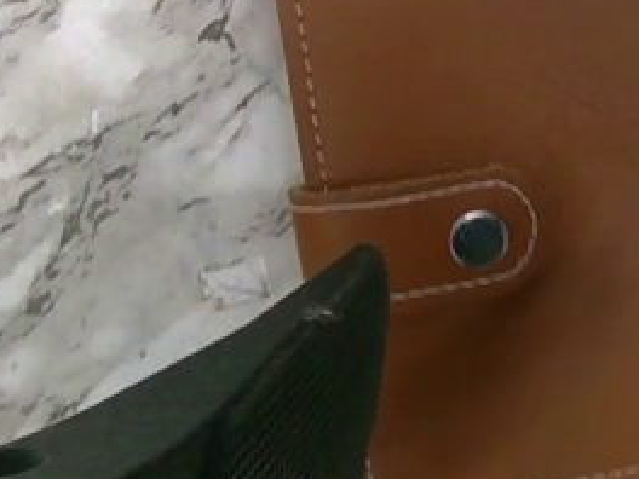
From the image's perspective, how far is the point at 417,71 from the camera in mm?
169

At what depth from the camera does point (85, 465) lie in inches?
3.16

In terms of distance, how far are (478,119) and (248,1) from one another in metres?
0.043

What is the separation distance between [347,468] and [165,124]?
0.264 ft

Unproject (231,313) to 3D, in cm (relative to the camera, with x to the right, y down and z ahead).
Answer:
(-1.4, 1.2, 19.3)

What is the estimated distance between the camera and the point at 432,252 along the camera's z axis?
17.0cm

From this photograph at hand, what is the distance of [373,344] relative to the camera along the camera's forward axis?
0.450 ft

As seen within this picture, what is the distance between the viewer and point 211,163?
18.6 cm

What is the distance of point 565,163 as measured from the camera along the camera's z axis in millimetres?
172

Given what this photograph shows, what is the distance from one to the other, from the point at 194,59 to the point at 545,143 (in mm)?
60

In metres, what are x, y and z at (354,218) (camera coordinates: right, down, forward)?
(0.006, -0.003, 0.169)

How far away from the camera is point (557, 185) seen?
17.3cm

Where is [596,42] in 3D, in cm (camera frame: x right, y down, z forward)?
(4.5, -3.3, 16.8)

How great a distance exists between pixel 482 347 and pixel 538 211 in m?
0.025

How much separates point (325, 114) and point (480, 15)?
2.9cm

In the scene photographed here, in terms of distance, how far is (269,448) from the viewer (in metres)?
0.094

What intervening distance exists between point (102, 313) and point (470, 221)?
0.216 ft

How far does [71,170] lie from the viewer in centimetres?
18.6
